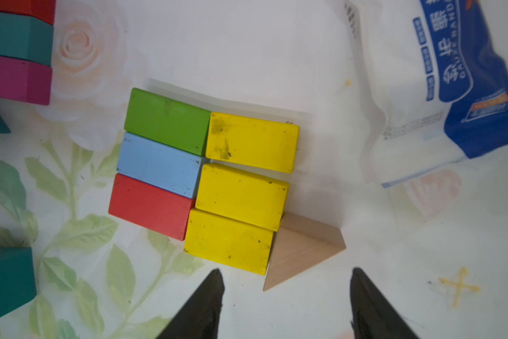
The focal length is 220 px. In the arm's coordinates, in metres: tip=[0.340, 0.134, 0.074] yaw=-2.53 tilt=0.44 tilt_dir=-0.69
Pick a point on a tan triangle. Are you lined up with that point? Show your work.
Tan triangle: pixel (304, 246)
Spot straight below the gripper: (294, 240)
Error right in the image ~ 0.006 m
Error up in the image ~ -0.003 m
Image right, in the arm's axes = (cos(yaw), sin(yaw)) = (cos(-2.53), sin(-2.53)) = (-0.819, -0.574)
Image up, in the arm's axes = (-sin(yaw), cos(yaw)) = (0.574, -0.819)
Move = error right * image right + error up * image up = 0.006 * (-0.819, -0.574) + (-0.003) * (0.574, -0.819) = (-0.007, -0.001) m
Target = tip + move = (0.340, 0.134) + (-0.007, -0.001) = (0.333, 0.133) m
Distance to move = sqrt((-0.007)**2 + (-0.001)**2) = 0.007 m
Lined up (within 0.02 m)? 0.007 < 0.02, so yes
